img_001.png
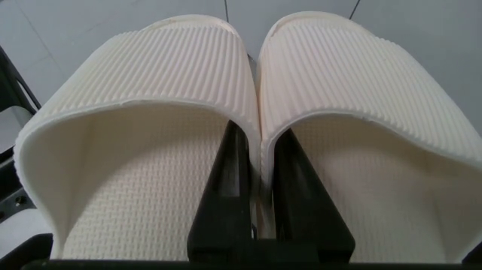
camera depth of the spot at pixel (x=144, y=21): 76.9 centimeters
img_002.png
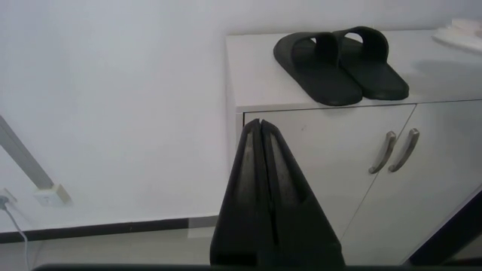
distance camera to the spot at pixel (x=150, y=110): 58.0 centimeters
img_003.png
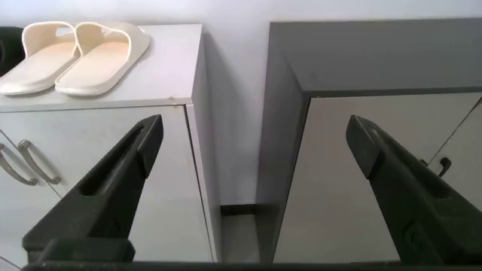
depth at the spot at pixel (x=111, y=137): 37.0 centimeters
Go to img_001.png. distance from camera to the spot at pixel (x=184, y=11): 77.8 centimeters
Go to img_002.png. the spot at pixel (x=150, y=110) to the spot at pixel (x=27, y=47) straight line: 25.5 centimeters
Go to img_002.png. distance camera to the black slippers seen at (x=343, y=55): 34.5 centimeters
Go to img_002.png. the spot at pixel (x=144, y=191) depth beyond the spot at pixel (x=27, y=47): 29.1 centimeters
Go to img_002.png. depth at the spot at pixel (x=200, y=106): 58.3 centimeters
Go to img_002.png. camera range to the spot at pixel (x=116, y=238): 86.6 centimeters
